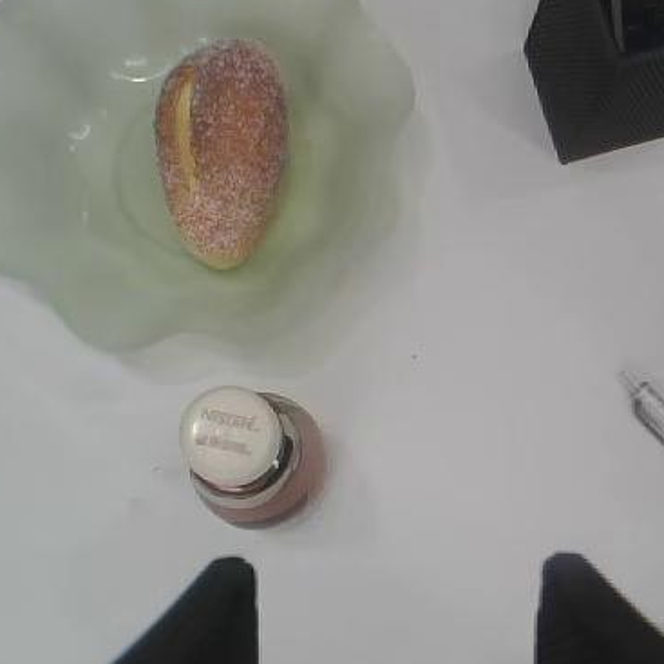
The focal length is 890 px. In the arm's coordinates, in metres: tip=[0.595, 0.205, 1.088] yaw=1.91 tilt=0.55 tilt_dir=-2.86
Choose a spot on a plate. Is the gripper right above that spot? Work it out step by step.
Plate: at (53, 93)
Spot straight below the gripper: (366, 564)
Error right in the picture ~ -0.163 m
Error up in the picture ~ 0.236 m
Picture right, in the arm's axes = (cos(yaw), sin(yaw)) = (cos(1.91), sin(1.91)) = (-0.333, 0.943)
Picture up, in the arm's axes = (-sin(yaw), cos(yaw)) = (-0.943, -0.333)
Move = error right * picture right + error up * picture up = -0.163 * (-0.333, 0.943) + 0.236 * (-0.943, -0.333) = (-0.168, -0.232) m
Goal = tip + move = (0.595, 0.205) + (-0.168, -0.232) = (0.427, -0.027) m
Distance to move = sqrt((-0.168)**2 + (-0.232)**2) = 0.286 m
Lined up (within 0.02 m)? 0.286 >= 0.02, so no
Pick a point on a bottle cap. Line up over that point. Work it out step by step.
Bottle cap: at (230, 431)
Spot straight below the gripper: (366, 564)
Error right in the picture ~ -0.046 m
Error up in the picture ~ 0.046 m
Picture right, in the arm's axes = (cos(yaw), sin(yaw)) = (cos(1.91), sin(1.91)) = (-0.333, 0.943)
Picture up, in the arm's axes = (-sin(yaw), cos(yaw)) = (-0.943, -0.333)
Move = error right * picture right + error up * picture up = -0.046 * (-0.333, 0.943) + 0.046 * (-0.943, -0.333) = (-0.028, -0.059) m
Goal = tip + move = (0.595, 0.205) + (-0.028, -0.059) = (0.567, 0.146) m
Distance to move = sqrt((-0.028)**2 + (-0.059)**2) = 0.065 m
Lined up already (within 0.02 m)? 0.065 >= 0.02, so no
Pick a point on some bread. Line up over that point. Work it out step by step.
Bread: at (223, 125)
Spot straight below the gripper: (366, 564)
Error right in the picture ~ -0.070 m
Error up in the picture ~ 0.200 m
Picture right, in the arm's axes = (cos(yaw), sin(yaw)) = (cos(1.91), sin(1.91)) = (-0.333, 0.943)
Picture up, in the arm's axes = (-sin(yaw), cos(yaw)) = (-0.943, -0.333)
Move = error right * picture right + error up * picture up = -0.070 * (-0.333, 0.943) + 0.200 * (-0.943, -0.333) = (-0.165, -0.133) m
Goal = tip + move = (0.595, 0.205) + (-0.165, -0.133) = (0.430, 0.072) m
Distance to move = sqrt((-0.165)**2 + (-0.133)**2) = 0.212 m
Lined up already (within 0.02 m)? 0.212 >= 0.02, so no
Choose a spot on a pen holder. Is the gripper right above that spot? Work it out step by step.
Pen holder: at (608, 93)
Spot straight below the gripper: (366, 564)
Error right in the picture ~ 0.106 m
Error up in the picture ~ 0.213 m
Picture right, in the arm's axes = (cos(yaw), sin(yaw)) = (cos(1.91), sin(1.91)) = (-0.333, 0.943)
Picture up, in the arm's axes = (-sin(yaw), cos(yaw)) = (-0.943, -0.333)
Move = error right * picture right + error up * picture up = 0.106 * (-0.333, 0.943) + 0.213 * (-0.943, -0.333) = (-0.236, 0.029) m
Goal = tip + move = (0.595, 0.205) + (-0.236, 0.029) = (0.359, 0.234) m
Distance to move = sqrt((-0.236)**2 + 0.029**2) = 0.238 m
Lined up (within 0.02 m)? 0.238 >= 0.02, so no
